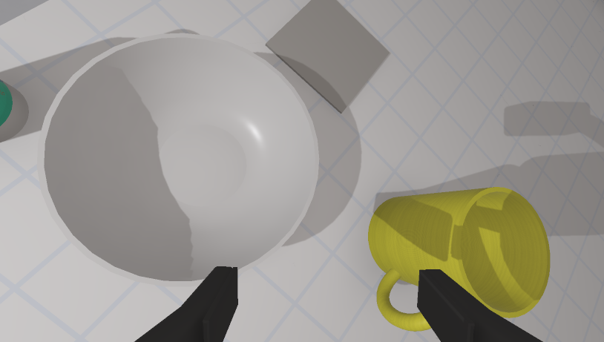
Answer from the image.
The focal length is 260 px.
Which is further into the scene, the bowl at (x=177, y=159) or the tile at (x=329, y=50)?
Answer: tile
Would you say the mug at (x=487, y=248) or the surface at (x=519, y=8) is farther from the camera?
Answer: surface at (x=519, y=8)
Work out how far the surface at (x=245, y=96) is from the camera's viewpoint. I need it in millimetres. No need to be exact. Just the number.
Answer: 208
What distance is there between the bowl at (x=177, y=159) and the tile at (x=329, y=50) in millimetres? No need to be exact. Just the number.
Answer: 174
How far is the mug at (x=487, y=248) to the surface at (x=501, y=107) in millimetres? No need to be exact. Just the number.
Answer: 206
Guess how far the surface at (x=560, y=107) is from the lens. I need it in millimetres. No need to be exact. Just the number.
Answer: 353
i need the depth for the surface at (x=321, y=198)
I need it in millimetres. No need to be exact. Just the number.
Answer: 235
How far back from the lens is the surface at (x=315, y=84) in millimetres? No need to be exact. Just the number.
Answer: 248
